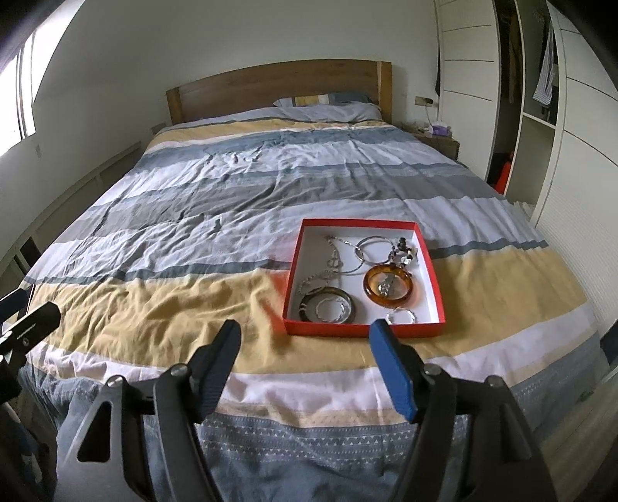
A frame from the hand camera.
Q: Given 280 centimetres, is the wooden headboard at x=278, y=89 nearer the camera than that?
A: Yes.
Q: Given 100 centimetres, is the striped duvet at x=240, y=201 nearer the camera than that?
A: Yes.
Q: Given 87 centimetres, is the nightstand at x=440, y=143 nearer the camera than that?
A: No.
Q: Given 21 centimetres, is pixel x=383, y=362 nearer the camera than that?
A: Yes.
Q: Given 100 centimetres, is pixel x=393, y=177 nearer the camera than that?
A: Yes.
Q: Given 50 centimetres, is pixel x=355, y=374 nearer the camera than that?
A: Yes.
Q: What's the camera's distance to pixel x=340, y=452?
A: 16.9 centimetres.
